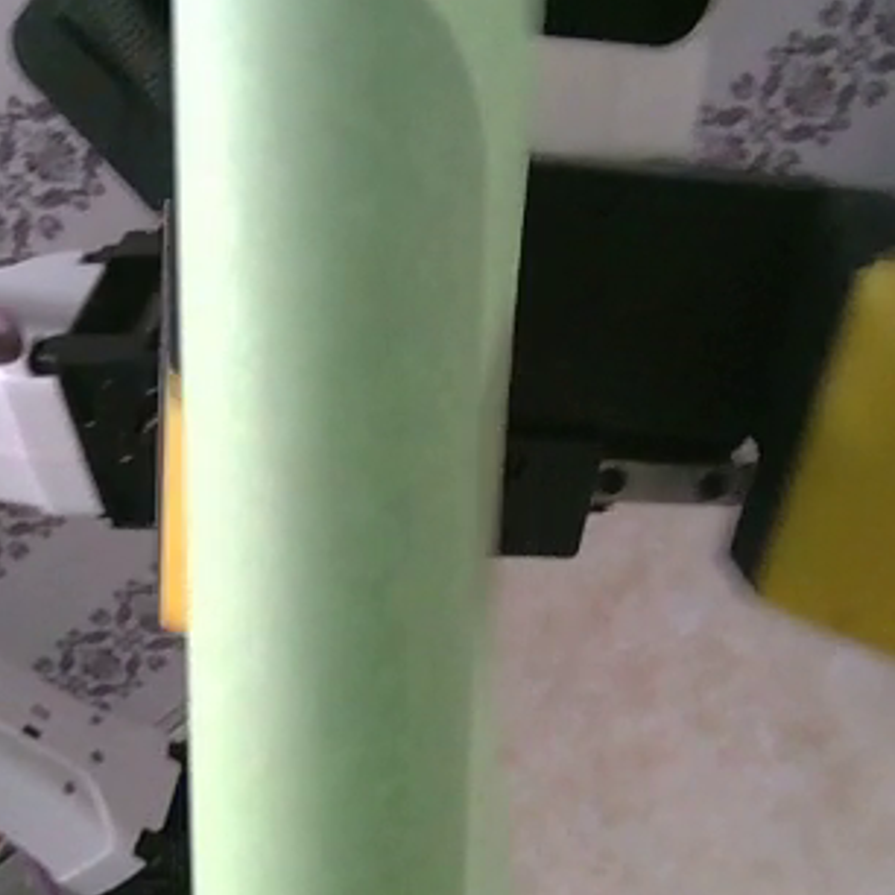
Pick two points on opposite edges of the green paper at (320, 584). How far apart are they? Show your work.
Physical size ≈ 1.2 cm
Edge pixels: (191, 584), (486, 584)
Apparent size = 486 - 191 = 295 px
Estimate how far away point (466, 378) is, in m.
0.045
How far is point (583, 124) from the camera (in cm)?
18.4
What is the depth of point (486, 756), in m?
0.604
